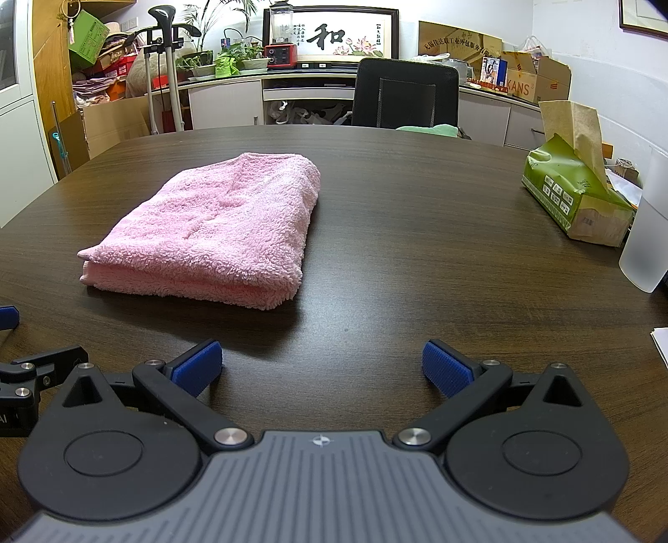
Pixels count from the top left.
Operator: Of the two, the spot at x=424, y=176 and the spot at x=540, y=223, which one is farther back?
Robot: Looks like the spot at x=424, y=176.
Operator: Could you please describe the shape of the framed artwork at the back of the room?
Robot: The framed artwork is rectangular.
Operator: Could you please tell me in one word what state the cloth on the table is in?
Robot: Folded
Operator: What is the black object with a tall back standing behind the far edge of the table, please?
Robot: It is a chair.
